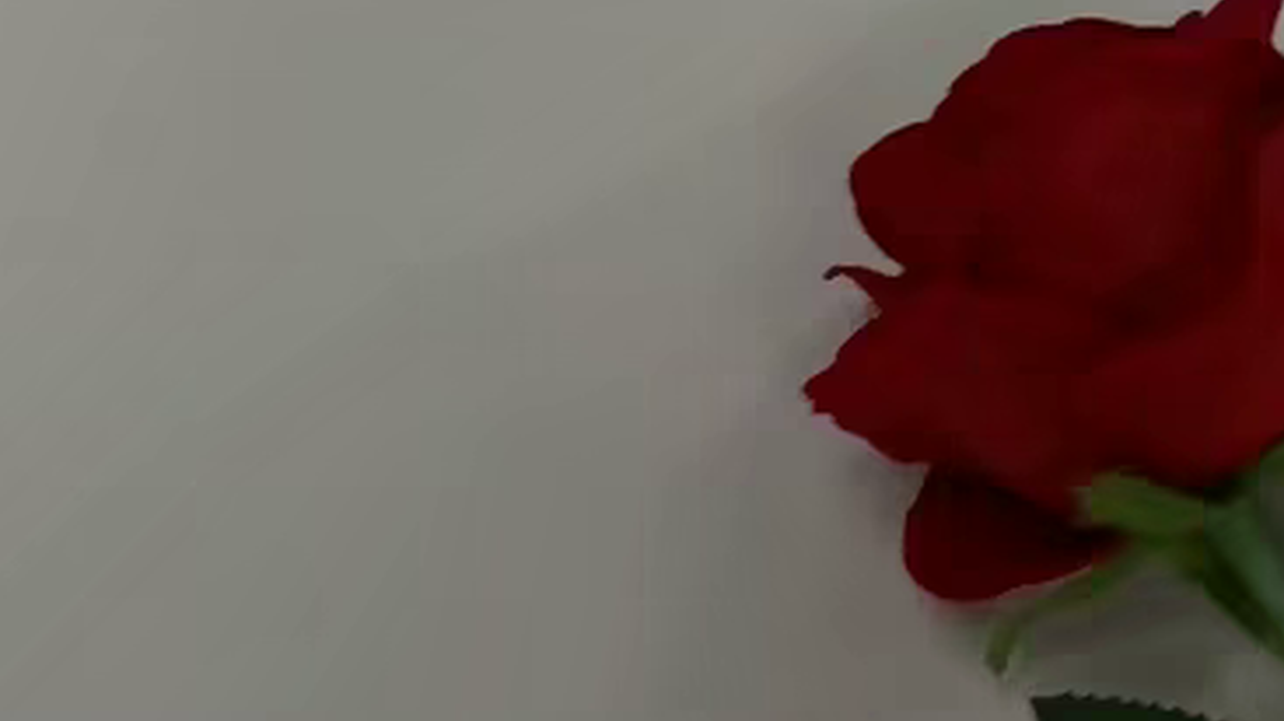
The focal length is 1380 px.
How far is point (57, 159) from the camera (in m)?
0.207
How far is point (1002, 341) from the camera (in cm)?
16.1
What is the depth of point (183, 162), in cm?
21.0
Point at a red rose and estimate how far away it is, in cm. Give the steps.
Location: (1072, 257)
Edges: (1015, 37), (1241, 467)
Span in pixels = √((1241 - 1015)² + (467 - 37)²) = 486 px
Physical span ≈ 5.8 cm
Depth = focal length × physical span / span in pixels = 1380 × 5.8 / 486 = 16.5 cm
